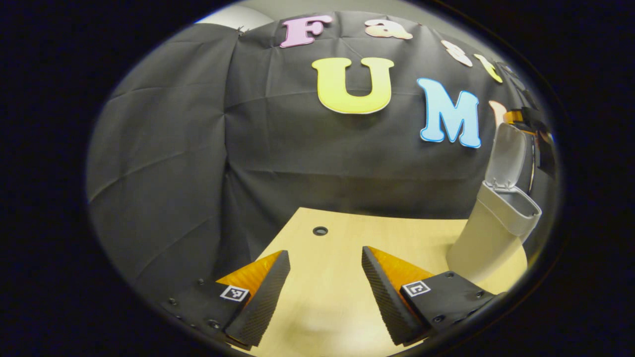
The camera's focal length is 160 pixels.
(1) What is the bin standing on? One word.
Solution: Table
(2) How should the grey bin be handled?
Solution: Keep it upright and mind the open lid.
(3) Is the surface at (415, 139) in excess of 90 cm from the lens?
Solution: Nope
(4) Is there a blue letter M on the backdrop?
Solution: Yes, a blue letter M is on the backdrop.
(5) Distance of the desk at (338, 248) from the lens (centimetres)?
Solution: 60.3 cm
